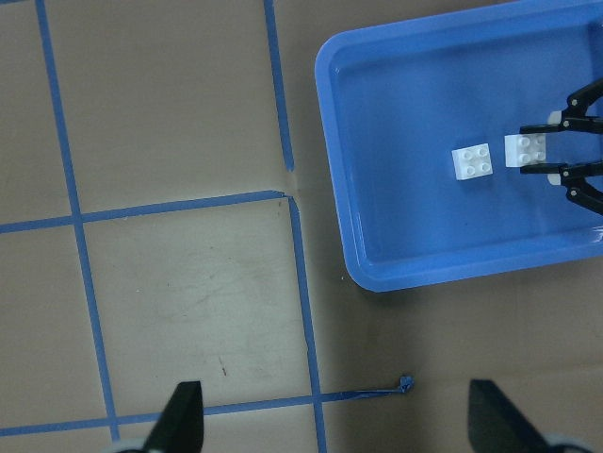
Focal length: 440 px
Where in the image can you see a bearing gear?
No bearing gear in view, so I can't say.
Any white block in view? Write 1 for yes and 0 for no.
1
